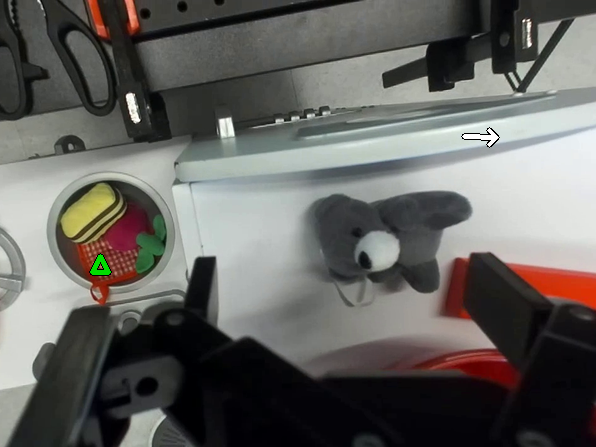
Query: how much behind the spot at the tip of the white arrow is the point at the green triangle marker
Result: 411mm.
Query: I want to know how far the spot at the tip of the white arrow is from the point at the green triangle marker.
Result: About 539mm.
